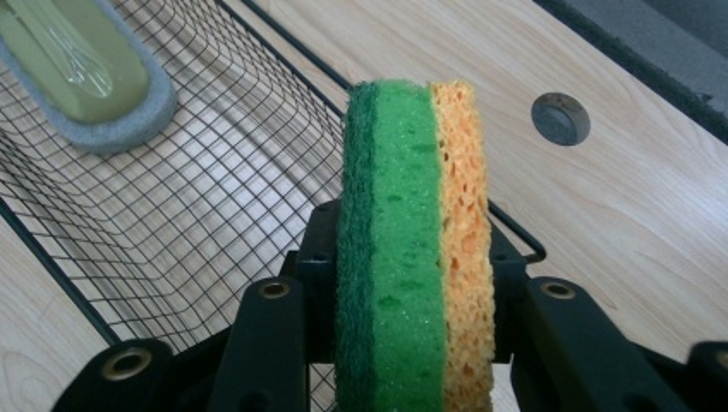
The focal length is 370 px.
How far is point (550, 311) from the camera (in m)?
0.066
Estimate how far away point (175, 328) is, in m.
0.224
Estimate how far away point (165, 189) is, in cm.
25.2
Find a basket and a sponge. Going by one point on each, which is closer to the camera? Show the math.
Basket: at (155, 225), depth ≈ 24.3 cm
Sponge: at (416, 347), depth ≈ 5.9 cm
Comparison: 5.9 < 24.3
Answer: sponge
